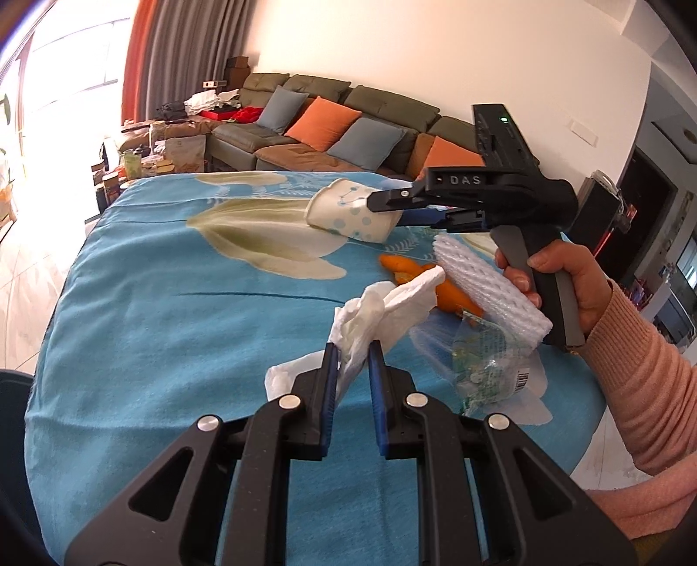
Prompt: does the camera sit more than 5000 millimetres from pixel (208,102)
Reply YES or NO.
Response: NO.

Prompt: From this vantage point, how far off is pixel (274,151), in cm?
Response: About 148.3 centimetres.

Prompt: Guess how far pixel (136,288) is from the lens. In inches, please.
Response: About 5.8 inches.

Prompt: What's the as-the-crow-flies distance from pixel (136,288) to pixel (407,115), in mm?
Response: About 1849 millimetres.

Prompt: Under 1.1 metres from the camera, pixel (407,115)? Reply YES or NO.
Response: NO.

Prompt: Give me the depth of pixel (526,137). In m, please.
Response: About 1.250 metres.

